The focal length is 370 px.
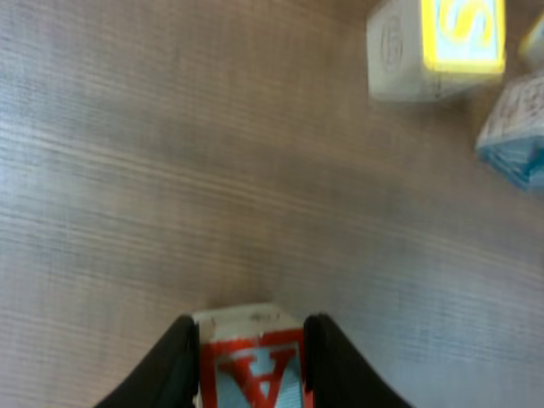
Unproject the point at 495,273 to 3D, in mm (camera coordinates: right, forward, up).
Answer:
(92, 154, -29)

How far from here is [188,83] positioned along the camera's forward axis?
12.3 cm

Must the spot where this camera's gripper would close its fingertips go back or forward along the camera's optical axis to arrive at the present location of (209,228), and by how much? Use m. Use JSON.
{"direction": "forward", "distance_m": 0.028}

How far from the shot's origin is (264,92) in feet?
0.43

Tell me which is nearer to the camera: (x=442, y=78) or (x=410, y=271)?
(x=442, y=78)

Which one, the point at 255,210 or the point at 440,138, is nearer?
the point at 255,210

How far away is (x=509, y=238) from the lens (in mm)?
157

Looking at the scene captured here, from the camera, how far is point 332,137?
13.7 cm

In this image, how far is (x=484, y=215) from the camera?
0.15 meters

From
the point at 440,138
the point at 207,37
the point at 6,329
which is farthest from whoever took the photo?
the point at 440,138

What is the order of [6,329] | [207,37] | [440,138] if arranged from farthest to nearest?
[440,138] → [207,37] → [6,329]

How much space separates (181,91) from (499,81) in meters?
0.13

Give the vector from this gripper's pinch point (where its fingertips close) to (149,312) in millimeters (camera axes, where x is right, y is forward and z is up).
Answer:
(-34, 21, -1)

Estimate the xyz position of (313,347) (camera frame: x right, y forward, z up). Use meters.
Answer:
(0.010, 0.089, -0.035)

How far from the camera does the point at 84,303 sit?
11.1 cm

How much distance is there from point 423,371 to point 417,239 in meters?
0.05

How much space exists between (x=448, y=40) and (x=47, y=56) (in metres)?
0.12

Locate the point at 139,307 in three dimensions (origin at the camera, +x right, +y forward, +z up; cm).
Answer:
(-4.2, 11.6, -3.3)

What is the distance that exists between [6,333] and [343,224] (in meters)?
0.11

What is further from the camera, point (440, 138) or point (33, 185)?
point (440, 138)

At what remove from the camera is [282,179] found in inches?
5.15

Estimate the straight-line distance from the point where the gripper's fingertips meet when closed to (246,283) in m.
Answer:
0.03

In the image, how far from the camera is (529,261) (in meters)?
0.16

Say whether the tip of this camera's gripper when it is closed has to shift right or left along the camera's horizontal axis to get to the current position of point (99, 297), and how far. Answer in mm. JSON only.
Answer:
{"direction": "left", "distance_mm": 49}

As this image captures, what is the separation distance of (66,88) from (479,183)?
0.518 ft

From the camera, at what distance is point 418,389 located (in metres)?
0.14

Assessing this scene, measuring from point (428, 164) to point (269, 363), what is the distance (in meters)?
0.10
